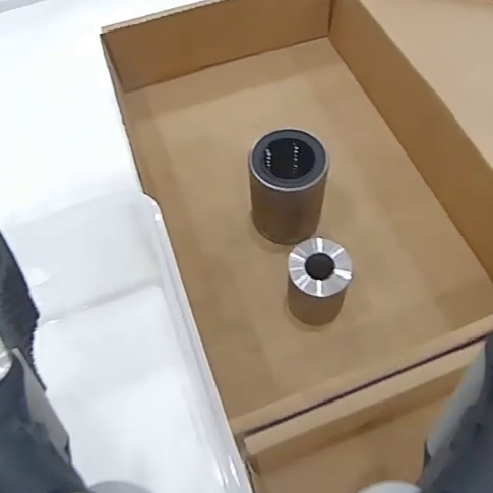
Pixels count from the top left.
Would the test x < width / 2 evaluate to true for the brown cardboard box located at (x=480, y=106)?
=> no
Plotting raw top-origin pixel (x, y) centers on a standard y-up chart, which point sits nearer the chart's top, the shiny hollow steel cylinder located at (x=317, y=262) or the dark cylindrical bearing located at (x=290, y=162)?
=> the shiny hollow steel cylinder
If the brown cardboard box located at (x=480, y=106) were knocked straight sideways toward the closer of the photo's left and right edges, which edge would it head for, right or left?
=> right
